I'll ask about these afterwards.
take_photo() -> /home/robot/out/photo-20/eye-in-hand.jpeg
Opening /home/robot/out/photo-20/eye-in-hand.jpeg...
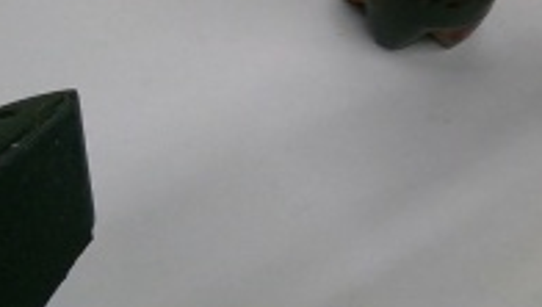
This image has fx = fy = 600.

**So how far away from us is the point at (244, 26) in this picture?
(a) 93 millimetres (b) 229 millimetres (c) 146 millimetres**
b

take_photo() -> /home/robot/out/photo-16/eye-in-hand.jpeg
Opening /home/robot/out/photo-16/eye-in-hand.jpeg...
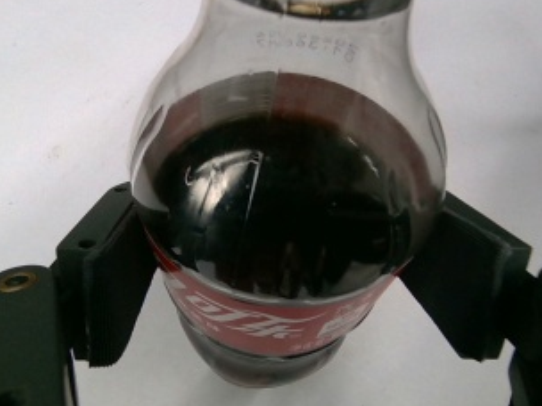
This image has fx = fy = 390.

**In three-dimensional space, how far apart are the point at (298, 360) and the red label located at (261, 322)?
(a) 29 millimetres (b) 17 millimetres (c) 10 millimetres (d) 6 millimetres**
a

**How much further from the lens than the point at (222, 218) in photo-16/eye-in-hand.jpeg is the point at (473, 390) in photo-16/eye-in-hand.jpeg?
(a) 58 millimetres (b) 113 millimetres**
b

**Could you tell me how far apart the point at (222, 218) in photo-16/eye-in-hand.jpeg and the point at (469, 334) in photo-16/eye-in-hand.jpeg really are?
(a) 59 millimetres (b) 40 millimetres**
a

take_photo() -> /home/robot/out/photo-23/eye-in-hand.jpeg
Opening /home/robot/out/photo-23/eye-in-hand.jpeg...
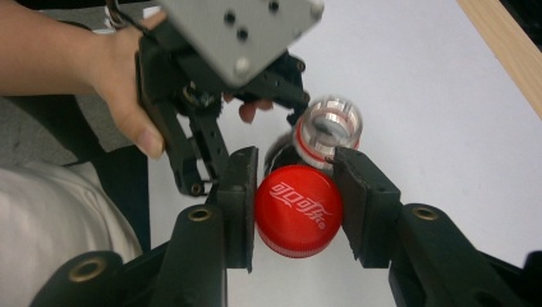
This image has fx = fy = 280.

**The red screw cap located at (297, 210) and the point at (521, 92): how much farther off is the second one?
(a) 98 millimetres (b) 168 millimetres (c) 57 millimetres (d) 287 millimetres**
d

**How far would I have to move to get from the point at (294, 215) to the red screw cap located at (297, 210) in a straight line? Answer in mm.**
2 millimetres.

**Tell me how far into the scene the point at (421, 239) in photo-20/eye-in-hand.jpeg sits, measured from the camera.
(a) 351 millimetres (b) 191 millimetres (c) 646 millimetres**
b

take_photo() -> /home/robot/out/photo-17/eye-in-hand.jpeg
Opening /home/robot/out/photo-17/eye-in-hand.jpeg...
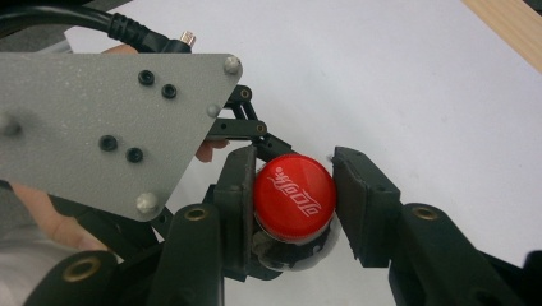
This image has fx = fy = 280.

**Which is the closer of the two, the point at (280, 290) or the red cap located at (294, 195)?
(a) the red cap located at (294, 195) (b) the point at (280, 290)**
a

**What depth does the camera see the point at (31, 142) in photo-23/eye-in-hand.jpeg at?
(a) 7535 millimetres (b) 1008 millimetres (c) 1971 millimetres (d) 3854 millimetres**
b

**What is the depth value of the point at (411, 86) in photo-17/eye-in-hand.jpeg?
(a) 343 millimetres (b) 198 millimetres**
a

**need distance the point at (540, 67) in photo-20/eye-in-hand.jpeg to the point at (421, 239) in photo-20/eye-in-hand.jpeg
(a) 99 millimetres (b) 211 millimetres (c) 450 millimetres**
a

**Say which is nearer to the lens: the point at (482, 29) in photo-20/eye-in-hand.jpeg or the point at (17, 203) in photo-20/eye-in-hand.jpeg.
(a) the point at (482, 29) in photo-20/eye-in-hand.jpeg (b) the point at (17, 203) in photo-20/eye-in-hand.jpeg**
b

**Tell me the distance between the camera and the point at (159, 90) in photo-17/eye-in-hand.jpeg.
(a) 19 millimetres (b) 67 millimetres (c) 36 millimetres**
b

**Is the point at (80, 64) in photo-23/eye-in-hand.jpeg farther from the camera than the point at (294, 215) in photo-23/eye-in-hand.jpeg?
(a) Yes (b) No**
a

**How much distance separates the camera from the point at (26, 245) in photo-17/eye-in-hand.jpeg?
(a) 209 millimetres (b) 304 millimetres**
b

